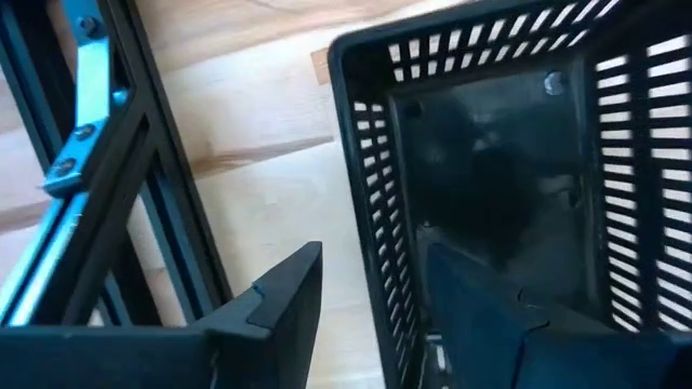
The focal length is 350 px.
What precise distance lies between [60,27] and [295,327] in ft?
0.761

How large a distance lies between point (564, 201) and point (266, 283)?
15.6 cm

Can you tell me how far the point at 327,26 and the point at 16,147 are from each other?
220 millimetres

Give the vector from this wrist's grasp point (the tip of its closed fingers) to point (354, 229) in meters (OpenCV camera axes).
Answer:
(-0.007, -0.001, 0.089)

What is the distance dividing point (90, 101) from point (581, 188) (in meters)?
0.233

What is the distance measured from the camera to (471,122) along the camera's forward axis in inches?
6.78

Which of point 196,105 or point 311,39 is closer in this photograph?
point 311,39

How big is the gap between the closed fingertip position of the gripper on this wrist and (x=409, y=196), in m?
0.081

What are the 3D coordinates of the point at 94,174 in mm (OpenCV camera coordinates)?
(-102, -9, 140)

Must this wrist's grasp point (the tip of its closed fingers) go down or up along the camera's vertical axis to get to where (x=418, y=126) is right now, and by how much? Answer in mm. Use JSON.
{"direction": "up", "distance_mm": 55}

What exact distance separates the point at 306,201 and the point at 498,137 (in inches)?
4.20

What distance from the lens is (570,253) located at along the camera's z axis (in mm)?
174

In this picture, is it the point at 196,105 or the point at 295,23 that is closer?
the point at 295,23

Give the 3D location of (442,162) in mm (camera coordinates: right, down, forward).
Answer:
(48, -18, 179)

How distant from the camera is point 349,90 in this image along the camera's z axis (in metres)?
0.124

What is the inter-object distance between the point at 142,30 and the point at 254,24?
0.205 ft

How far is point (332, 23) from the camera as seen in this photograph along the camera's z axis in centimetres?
17.6

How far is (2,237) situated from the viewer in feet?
0.808

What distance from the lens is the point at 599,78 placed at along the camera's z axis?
15.3 cm

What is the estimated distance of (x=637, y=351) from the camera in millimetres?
39

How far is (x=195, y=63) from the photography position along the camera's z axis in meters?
0.195

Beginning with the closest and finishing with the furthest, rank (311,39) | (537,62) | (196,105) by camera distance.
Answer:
(537,62), (311,39), (196,105)

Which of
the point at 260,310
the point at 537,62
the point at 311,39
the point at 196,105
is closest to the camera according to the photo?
the point at 260,310

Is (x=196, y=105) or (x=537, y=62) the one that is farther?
(x=196, y=105)

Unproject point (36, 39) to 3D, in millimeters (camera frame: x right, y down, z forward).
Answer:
(-169, -85, 187)

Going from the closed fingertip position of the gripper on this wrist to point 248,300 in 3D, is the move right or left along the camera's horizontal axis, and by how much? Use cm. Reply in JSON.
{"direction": "left", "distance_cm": 2.9}

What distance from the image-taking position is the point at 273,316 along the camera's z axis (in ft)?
0.203
